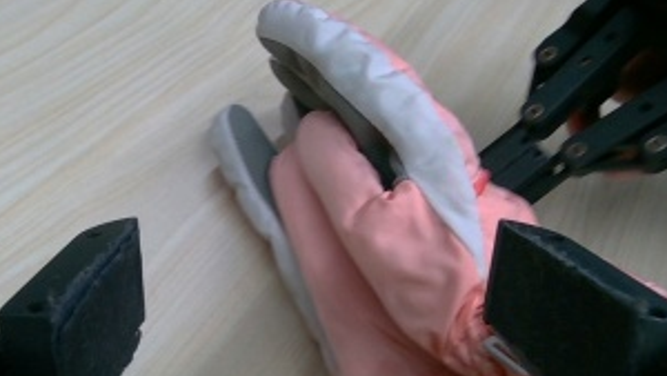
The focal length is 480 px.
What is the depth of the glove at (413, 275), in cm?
18.1
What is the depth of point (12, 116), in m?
0.23
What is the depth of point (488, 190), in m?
0.18
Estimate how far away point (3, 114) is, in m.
0.23
